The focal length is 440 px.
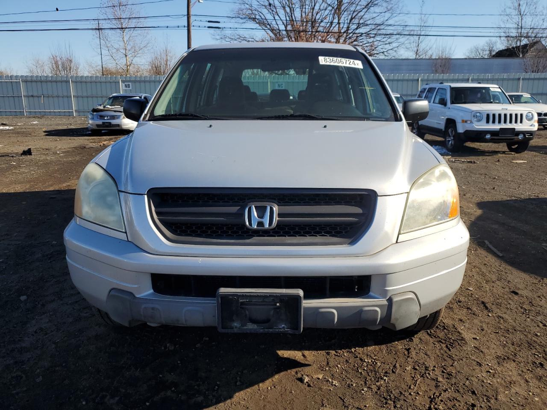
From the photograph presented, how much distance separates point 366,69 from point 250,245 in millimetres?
2085

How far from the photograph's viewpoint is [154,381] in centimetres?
234

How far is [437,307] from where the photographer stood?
2227mm

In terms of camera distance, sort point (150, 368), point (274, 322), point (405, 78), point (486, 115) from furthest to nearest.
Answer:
point (405, 78), point (486, 115), point (150, 368), point (274, 322)

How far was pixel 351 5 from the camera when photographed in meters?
33.3

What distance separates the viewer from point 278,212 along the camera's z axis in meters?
2.07

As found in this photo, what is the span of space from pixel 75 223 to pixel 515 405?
2.40 meters

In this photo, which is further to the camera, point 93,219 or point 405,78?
point 405,78

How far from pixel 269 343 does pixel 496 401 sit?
1248 mm

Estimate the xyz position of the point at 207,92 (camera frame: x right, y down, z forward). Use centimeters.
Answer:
(-53, -91, 353)

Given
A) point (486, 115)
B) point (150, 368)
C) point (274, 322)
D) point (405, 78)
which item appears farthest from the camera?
point (405, 78)

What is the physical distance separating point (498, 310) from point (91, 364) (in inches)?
105

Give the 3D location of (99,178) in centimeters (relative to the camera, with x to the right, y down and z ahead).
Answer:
(-92, -14, 233)

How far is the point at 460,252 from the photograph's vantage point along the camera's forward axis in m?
2.21

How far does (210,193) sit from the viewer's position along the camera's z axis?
209cm

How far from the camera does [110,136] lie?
15.9m

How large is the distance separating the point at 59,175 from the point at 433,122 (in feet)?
32.0

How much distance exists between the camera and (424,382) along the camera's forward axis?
2311 mm

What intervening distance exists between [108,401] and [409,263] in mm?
1616

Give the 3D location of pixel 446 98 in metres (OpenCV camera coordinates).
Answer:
(4.72, -2.90, 12.02)

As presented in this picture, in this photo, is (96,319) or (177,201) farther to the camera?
(96,319)

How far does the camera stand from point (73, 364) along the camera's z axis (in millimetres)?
2477

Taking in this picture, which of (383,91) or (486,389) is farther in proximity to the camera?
(383,91)
